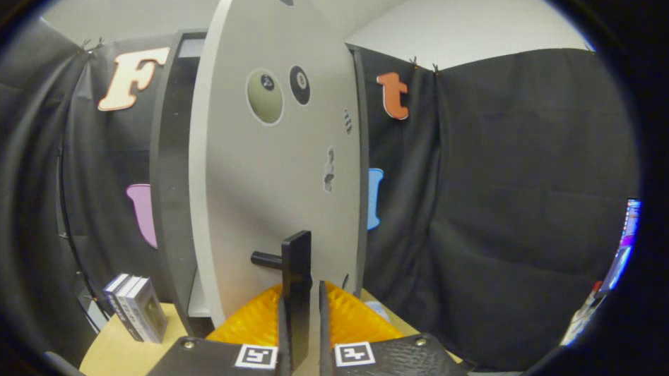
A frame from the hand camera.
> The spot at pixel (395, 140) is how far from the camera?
about 40.7 inches
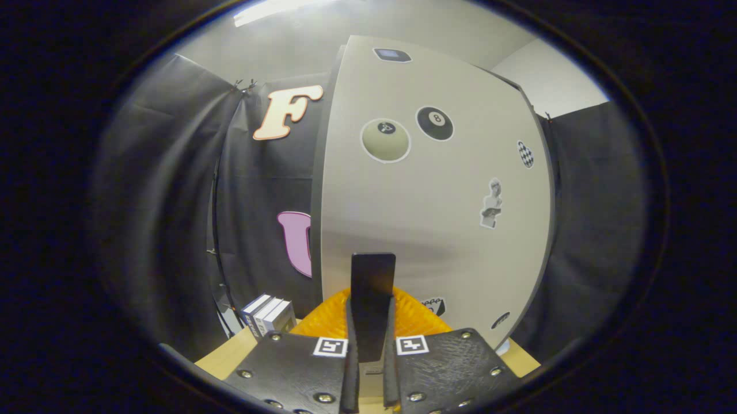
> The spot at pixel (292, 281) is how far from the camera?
about 25.7 inches
